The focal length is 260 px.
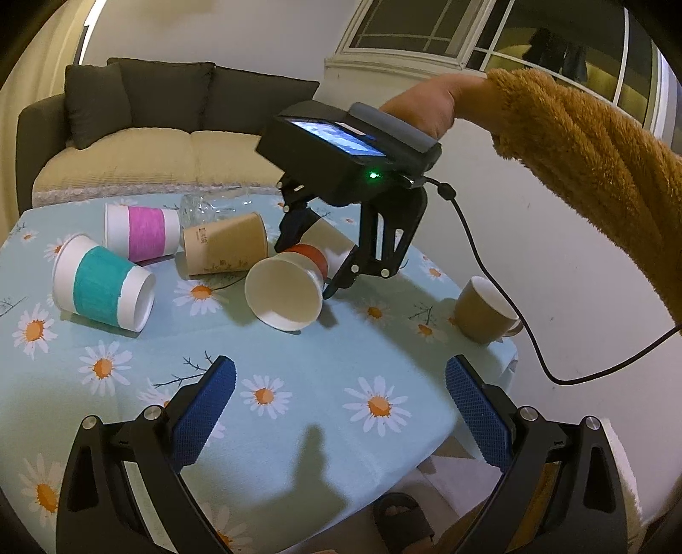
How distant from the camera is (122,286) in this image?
150 millimetres

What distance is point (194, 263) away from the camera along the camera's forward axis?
23.8 cm

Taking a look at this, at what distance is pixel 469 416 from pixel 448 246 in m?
0.797

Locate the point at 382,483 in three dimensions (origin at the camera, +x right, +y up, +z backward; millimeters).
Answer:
(32, -158, -166)

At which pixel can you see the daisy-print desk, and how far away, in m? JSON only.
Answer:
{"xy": [299, 384], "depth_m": 0.214}

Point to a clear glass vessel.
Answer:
[213,209]

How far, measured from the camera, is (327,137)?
0.136 metres

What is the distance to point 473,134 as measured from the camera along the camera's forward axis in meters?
0.657

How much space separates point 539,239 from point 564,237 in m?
0.078

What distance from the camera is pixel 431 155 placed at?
0.171 metres

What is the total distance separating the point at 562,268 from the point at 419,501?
715mm

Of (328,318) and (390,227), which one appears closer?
(390,227)

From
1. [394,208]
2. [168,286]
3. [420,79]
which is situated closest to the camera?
[394,208]

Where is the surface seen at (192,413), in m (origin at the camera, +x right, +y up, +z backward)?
(-0.051, -0.043, -0.072)

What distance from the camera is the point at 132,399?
5.39 inches

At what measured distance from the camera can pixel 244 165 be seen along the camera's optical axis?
71.8 centimetres

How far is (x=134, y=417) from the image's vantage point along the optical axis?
5.02 inches

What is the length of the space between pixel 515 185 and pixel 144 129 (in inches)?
51.18

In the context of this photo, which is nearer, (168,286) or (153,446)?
(153,446)
